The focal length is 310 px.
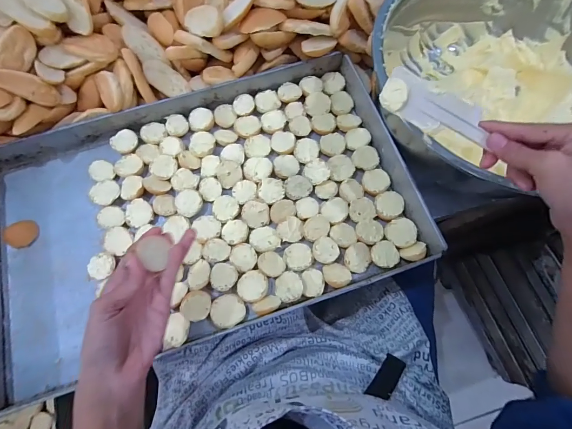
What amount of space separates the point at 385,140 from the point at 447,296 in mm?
790

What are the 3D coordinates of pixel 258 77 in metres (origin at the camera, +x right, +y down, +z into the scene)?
(-0.047, -0.231, 0.515)

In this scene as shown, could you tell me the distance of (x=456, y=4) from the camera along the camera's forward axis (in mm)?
521

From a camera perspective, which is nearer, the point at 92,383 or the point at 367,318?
the point at 92,383

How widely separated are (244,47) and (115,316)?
1.421 feet

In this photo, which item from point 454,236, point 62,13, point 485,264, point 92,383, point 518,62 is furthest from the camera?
point 454,236

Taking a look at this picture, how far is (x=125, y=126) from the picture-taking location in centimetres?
50.4

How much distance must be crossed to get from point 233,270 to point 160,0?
453 mm

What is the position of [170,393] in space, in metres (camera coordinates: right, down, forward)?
(-0.164, 0.251, 0.442)

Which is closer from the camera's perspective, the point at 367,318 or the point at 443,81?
the point at 367,318

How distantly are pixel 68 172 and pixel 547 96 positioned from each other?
2.638ft

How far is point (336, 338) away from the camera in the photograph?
487 millimetres

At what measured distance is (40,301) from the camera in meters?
0.45

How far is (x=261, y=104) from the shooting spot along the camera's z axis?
1.714ft

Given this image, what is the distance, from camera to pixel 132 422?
29.3cm

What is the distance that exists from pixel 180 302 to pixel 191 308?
1.6cm

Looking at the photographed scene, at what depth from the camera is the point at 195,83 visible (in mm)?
498

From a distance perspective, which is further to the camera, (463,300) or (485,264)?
(463,300)

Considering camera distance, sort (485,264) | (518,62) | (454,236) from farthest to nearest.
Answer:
(454,236), (485,264), (518,62)

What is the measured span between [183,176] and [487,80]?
20.53 inches

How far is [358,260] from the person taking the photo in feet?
1.49

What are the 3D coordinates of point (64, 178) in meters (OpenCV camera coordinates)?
(-0.362, -0.058, 0.494)

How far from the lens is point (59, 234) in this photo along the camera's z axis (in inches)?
18.77
